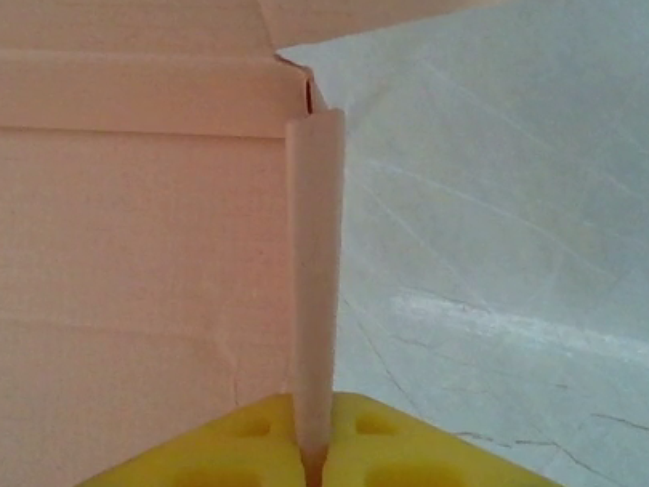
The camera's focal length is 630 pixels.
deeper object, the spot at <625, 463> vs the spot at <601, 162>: The spot at <625, 463>.
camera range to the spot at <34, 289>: 122 millimeters.
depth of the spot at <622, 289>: 133 millimeters.
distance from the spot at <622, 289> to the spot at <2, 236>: 126 millimeters.
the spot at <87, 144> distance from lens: 117 millimeters.
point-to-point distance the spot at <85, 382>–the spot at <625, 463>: 120 millimeters.
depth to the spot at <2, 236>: 122 millimeters.
